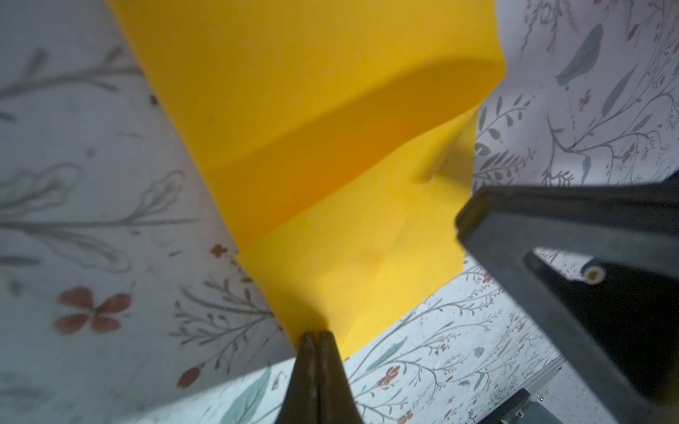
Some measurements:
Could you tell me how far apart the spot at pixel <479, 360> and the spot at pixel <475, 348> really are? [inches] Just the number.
1.3
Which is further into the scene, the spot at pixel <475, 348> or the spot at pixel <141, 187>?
spot at pixel <475, 348>
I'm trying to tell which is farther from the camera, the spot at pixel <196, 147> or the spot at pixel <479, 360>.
spot at pixel <479, 360>
